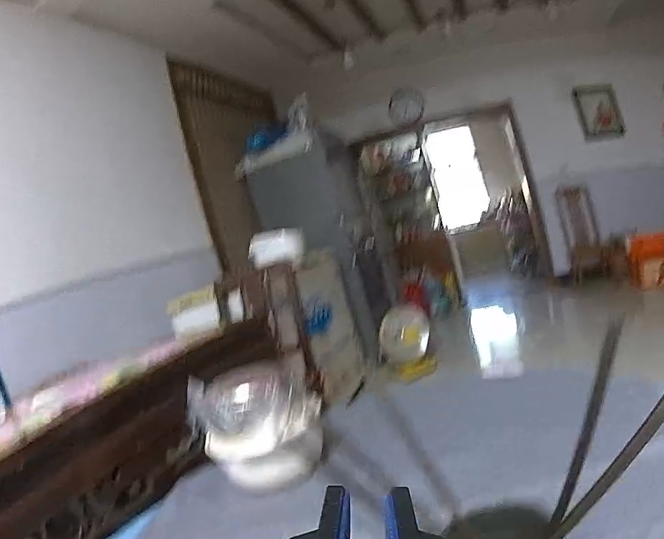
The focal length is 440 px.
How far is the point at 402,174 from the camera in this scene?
15.193ft

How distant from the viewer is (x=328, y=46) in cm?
361.5

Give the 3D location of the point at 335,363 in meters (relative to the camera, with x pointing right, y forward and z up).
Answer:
(0.021, 2.435, -0.528)

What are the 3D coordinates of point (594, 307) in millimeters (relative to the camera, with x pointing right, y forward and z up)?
(2107, 3115, -199)

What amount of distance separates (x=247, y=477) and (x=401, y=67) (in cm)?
465.8

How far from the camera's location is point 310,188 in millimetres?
3047

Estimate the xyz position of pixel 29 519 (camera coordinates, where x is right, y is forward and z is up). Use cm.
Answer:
(-41.4, 41.1, -29.3)

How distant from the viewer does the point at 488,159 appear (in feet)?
14.62

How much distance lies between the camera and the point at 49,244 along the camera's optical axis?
1.59m

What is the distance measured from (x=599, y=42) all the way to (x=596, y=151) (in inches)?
50.91

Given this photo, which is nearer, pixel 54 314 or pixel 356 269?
pixel 54 314

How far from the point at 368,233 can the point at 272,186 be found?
90.4 cm

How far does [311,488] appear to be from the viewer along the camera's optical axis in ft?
1.79

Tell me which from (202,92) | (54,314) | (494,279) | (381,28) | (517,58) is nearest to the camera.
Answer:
(54,314)

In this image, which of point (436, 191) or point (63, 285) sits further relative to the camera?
point (436, 191)

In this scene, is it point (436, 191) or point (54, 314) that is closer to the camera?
point (54, 314)

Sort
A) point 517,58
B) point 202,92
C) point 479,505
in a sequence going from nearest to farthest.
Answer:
1. point 479,505
2. point 202,92
3. point 517,58

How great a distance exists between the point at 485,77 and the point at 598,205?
1.74m

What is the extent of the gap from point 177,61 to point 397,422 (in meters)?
2.99

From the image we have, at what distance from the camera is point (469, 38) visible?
12.714ft

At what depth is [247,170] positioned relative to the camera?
125.60 inches

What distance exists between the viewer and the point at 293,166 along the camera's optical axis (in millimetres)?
3068

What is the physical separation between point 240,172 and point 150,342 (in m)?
1.61
